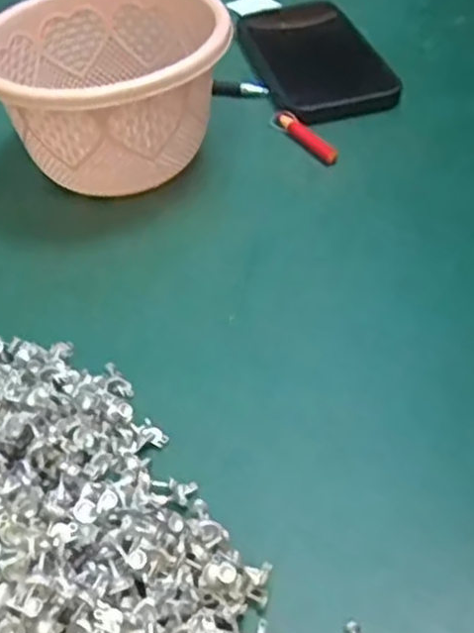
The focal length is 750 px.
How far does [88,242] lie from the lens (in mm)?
429

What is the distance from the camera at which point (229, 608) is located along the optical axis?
0.263 m

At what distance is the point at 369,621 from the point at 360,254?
19.7 centimetres

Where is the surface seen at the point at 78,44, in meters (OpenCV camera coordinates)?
(-0.105, -0.180, 0.486)

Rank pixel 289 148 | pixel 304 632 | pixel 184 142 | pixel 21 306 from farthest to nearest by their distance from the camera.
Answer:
pixel 289 148
pixel 184 142
pixel 21 306
pixel 304 632

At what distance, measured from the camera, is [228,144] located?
19.21 inches

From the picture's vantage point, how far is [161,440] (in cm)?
32.5

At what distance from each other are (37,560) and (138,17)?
356mm

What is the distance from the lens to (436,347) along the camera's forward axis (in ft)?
1.167

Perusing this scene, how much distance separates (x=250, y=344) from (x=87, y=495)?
0.386 feet

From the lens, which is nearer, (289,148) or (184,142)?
(184,142)

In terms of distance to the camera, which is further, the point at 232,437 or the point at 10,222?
the point at 10,222

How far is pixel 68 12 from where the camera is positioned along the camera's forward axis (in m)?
0.472

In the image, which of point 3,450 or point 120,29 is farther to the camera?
point 120,29

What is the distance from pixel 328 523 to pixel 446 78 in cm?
36.2

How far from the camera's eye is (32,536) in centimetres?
25.2

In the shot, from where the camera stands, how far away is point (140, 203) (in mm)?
452

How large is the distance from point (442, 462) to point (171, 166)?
0.229 meters

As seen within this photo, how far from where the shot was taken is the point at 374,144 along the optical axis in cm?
48.1

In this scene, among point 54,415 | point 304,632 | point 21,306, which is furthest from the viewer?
point 21,306

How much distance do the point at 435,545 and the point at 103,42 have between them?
371 mm

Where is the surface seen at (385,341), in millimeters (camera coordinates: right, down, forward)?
(70, 12, 364)

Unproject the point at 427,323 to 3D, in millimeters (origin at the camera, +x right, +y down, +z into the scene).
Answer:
(91, 3, 367)
